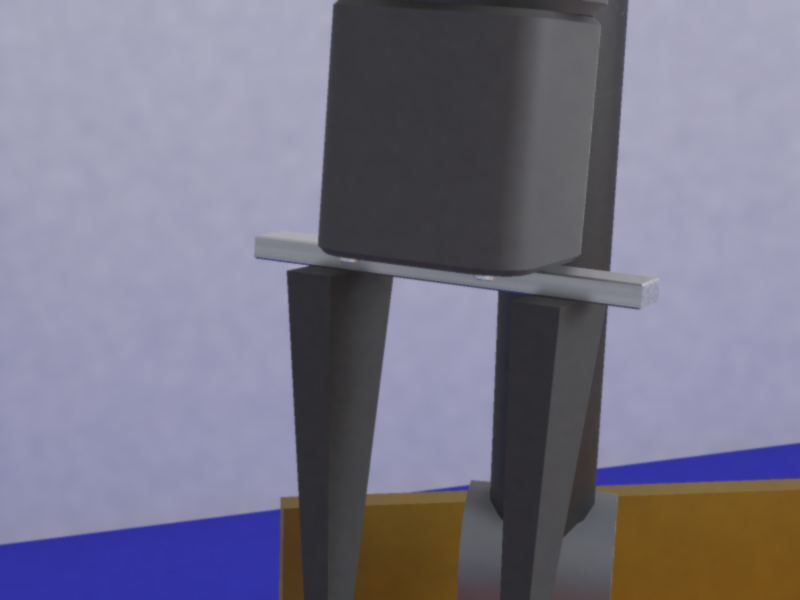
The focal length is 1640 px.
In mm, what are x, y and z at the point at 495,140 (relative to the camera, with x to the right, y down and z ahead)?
(21, -35, 365)

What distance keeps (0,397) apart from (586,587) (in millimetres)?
2450

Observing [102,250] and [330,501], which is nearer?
[330,501]

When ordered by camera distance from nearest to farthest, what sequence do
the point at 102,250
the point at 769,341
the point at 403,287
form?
the point at 102,250 < the point at 403,287 < the point at 769,341

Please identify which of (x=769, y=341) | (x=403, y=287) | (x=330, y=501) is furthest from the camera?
(x=769, y=341)

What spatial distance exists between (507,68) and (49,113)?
284.0 centimetres

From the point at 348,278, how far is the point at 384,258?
28 millimetres

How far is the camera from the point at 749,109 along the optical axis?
12.182 feet

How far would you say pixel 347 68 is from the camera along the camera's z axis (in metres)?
0.377

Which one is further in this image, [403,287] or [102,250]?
[403,287]

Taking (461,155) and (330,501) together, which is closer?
(461,155)

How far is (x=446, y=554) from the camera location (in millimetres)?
1117

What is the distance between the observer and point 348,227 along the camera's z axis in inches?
14.99

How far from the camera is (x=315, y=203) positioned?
3.360 m

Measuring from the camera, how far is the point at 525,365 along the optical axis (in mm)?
379

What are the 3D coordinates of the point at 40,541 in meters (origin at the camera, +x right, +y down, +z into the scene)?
(-0.724, 0.486, 3.307)

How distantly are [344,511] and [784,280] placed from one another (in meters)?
3.578

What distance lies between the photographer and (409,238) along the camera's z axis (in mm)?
375

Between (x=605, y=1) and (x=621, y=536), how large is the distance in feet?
2.612

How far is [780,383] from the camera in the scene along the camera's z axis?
12.963ft

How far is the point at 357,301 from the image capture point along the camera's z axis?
41.1 cm

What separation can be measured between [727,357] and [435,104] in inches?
141.24

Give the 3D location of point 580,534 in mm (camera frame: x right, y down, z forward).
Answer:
(102, 133, 928)
